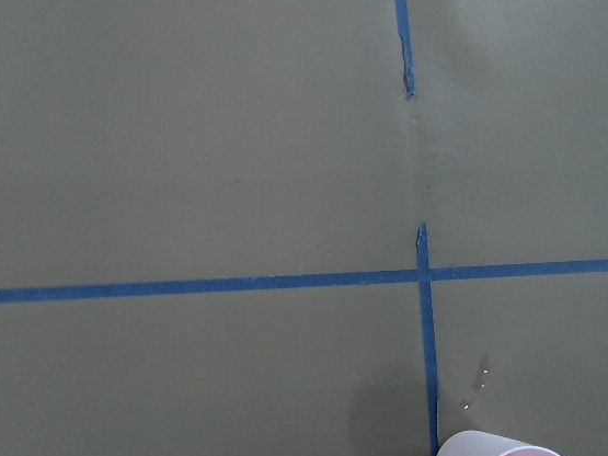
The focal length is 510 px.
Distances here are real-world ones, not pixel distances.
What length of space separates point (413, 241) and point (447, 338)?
79mm

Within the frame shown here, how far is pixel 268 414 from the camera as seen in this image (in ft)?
1.204

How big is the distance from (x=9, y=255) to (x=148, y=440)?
0.531ft

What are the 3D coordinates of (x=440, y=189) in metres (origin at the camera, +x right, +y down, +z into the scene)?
(0.111, -0.031, 0.411)

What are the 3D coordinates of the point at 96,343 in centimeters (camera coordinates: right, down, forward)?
(-14.6, 8.1, 35.9)

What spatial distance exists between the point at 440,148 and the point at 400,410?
0.209 metres

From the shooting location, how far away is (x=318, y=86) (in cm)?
41.0

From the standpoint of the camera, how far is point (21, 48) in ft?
1.256

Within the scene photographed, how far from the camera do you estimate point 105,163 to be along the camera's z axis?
378mm

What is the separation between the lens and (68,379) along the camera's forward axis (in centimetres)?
35.3

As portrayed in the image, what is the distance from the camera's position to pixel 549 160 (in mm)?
428

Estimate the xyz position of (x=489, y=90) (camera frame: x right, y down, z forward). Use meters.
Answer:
(0.156, -0.116, 0.431)

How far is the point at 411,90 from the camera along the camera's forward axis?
419mm

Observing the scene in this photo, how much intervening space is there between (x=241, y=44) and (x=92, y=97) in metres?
0.120

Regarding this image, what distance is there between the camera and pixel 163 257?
1.227 feet

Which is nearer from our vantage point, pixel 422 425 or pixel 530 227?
pixel 422 425

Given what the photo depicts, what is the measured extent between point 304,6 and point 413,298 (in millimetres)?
252

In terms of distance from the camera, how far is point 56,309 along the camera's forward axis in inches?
14.12

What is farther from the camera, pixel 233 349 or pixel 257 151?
pixel 257 151

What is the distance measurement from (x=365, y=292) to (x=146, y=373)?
0.170m
